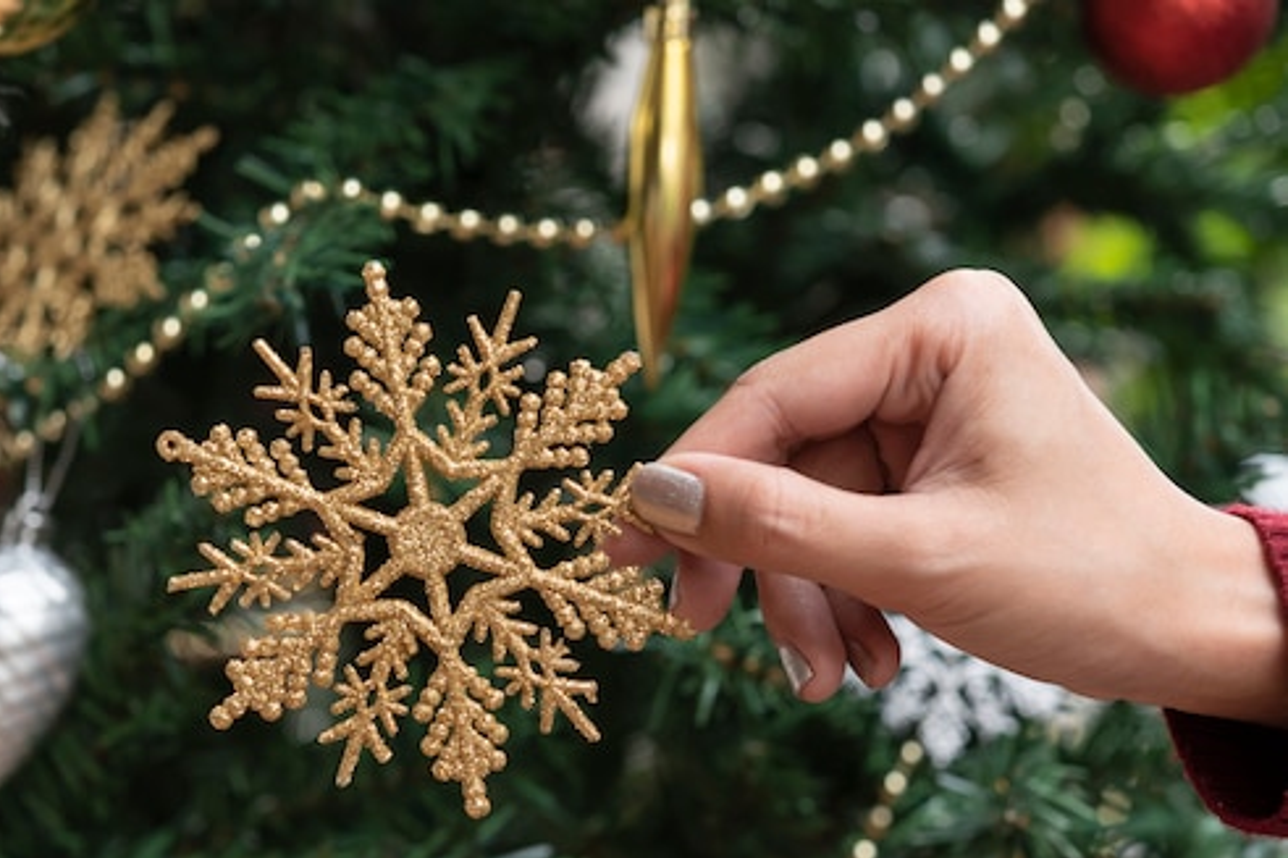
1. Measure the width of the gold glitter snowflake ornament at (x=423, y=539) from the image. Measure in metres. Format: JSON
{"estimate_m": 0.111}
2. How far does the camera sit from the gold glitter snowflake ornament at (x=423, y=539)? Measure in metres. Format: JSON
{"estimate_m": 0.555}
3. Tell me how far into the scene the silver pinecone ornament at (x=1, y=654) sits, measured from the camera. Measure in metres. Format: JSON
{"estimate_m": 0.669}
